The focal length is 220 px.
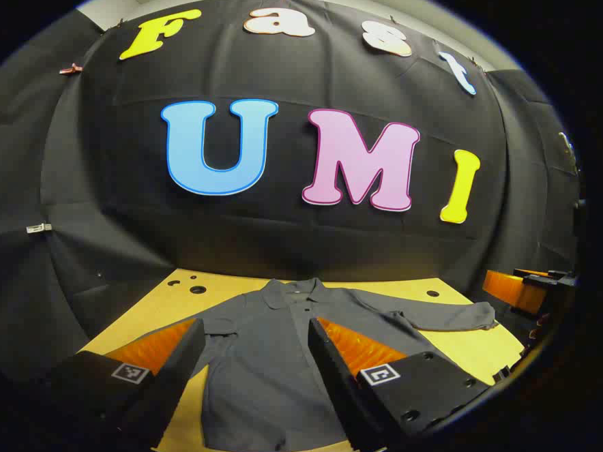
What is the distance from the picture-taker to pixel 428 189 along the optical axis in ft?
2.048

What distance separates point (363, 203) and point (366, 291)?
324 millimetres

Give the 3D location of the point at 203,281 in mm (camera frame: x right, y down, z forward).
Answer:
(-327, 218, 668)

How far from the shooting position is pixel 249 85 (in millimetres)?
477

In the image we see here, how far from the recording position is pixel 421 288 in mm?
737

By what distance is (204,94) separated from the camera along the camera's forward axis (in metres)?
0.471

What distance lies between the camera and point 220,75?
1.485 ft

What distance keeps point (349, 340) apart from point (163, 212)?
0.677m

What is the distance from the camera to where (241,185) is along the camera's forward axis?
1.894 ft

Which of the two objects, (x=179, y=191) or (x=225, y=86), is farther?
(x=179, y=191)

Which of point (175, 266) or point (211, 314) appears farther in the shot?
point (175, 266)

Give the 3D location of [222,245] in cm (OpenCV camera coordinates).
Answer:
(-25.1, 7.3, 66.6)

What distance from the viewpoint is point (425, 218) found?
2.187ft

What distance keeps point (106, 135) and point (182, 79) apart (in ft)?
1.117

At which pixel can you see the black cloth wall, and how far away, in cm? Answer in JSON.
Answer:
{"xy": [299, 234], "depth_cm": 65.9}

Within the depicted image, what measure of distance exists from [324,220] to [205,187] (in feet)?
1.187

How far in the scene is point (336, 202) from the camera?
0.622m

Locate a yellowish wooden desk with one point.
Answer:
(456, 346)

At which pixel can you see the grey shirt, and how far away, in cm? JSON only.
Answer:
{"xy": [265, 356], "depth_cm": 36.9}
